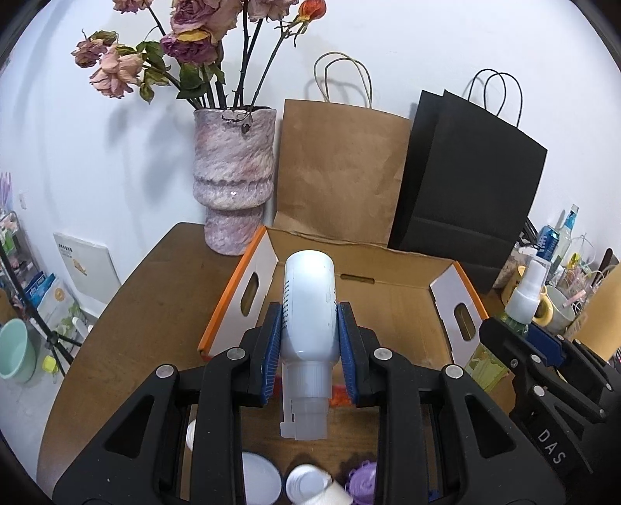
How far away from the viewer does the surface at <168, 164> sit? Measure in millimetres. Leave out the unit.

416

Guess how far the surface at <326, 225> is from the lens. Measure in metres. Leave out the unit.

0.395

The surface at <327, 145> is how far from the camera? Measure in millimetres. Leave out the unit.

340

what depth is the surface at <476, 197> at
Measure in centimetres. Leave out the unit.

30.7

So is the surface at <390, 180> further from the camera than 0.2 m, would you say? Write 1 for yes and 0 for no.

1

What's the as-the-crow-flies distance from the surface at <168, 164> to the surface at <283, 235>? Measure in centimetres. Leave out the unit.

30.3

